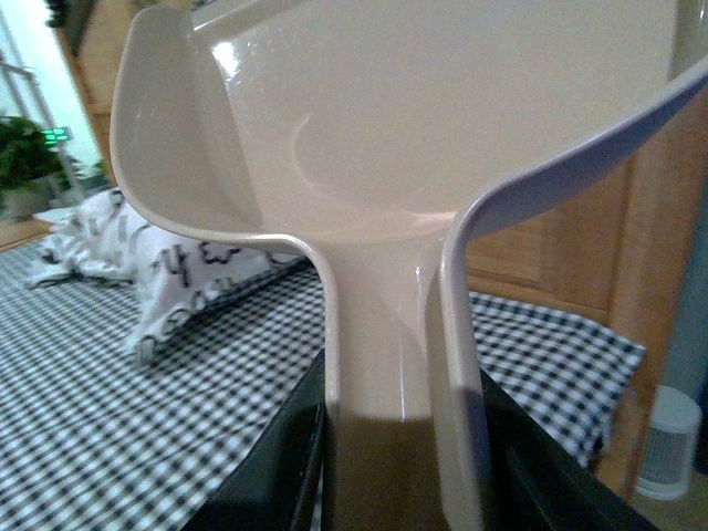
Looking at the beige dustpan at [443, 133] and the checked bed cover at [112, 420], what sits nearer the lens is the beige dustpan.
The camera's distance to the surface at [417, 299] comes out to 96 mm.
Between the checked bed cover at [112, 420] and the beige dustpan at [443, 133], the distance is 511 mm.
Along the camera's viewing axis, the surface at [490, 352] is 530 mm out.
Of the surface at [310, 490] and the surface at [485, 226], nearest the camera position is the surface at [310, 490].
The scene depth at the surface at [226, 165] is 217 mm.
The depth of the surface at [37, 455] minus the depth of the surface at [282, 113] comes out to 253 mm.
